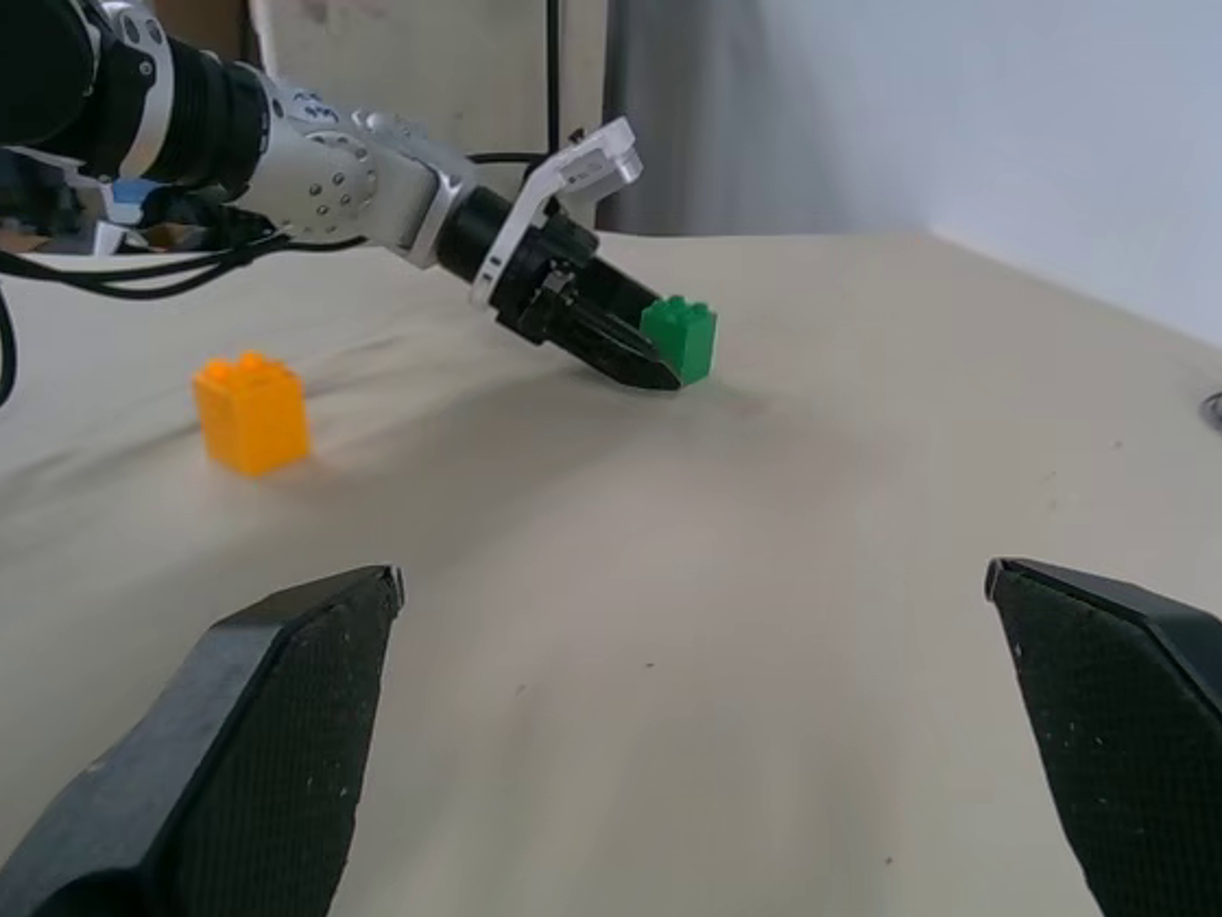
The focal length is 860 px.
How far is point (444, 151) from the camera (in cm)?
42.8
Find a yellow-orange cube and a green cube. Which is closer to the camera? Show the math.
Yellow-orange cube: at (249, 411), depth ≈ 34.7 cm
Green cube: at (681, 339), depth ≈ 46.2 cm
Compare the depths: 34.7 < 46.2
Closer: yellow-orange cube
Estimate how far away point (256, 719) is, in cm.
6.6
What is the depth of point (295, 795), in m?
0.072
